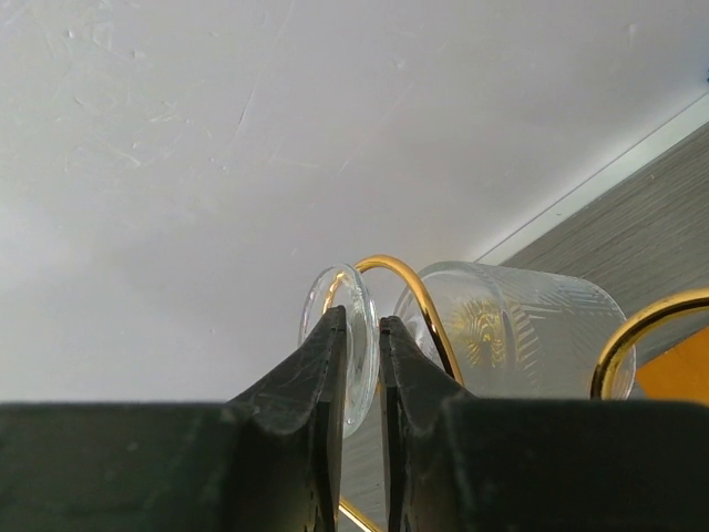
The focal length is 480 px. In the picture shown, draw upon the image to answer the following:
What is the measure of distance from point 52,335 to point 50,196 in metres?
0.240

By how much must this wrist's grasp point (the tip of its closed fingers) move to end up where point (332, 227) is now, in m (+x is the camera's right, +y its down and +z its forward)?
(-0.023, -0.052, 0.294)

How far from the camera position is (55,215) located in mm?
355

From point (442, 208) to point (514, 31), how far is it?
18.5cm

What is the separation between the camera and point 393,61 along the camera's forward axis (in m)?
0.295

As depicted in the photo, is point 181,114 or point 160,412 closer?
point 160,412

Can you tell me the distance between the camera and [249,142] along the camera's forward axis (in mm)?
330

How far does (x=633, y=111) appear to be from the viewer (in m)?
0.382

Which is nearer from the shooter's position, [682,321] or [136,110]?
[136,110]

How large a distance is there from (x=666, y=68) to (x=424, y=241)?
25.3 centimetres

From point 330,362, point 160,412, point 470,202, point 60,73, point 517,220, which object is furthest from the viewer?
point 517,220

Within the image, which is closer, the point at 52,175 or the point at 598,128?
the point at 52,175

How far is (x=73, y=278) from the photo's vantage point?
43.0cm

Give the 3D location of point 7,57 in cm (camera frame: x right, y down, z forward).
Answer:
(-17.3, -10.4, 24.4)

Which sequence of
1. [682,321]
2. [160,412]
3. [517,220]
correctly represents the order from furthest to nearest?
1. [517,220]
2. [682,321]
3. [160,412]

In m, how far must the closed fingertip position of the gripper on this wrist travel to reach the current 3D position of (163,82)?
0.207

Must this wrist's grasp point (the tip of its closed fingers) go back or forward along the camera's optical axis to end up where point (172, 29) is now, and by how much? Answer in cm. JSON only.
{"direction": "forward", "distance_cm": 9.9}

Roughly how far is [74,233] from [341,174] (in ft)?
0.692

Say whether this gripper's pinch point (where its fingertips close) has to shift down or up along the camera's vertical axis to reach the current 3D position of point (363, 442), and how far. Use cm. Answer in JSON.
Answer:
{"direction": "down", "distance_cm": 24.4}

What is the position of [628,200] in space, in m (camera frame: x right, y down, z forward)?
(0.246, -0.059, 0.418)

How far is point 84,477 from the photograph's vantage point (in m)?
0.032

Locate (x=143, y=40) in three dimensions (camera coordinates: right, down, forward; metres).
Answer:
(-0.109, -0.117, 0.251)

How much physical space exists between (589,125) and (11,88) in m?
0.399

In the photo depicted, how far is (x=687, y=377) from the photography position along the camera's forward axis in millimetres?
347

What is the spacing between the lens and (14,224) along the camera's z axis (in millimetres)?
354

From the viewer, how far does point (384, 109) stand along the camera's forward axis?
1.076 ft

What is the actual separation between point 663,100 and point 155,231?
0.427 m
